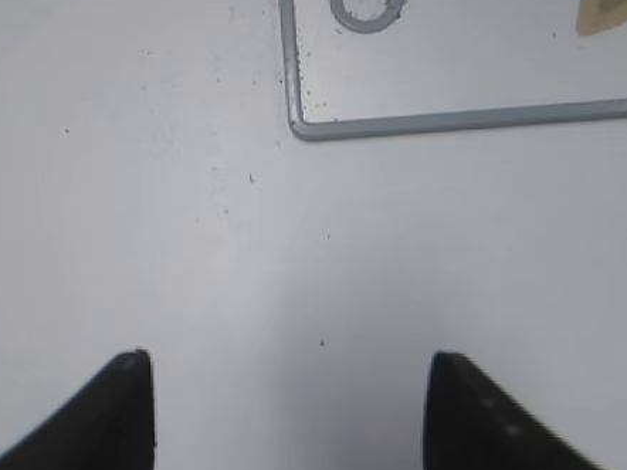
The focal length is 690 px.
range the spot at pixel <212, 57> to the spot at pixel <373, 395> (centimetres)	20.6
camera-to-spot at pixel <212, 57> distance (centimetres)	39.0
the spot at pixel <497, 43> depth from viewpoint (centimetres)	38.1
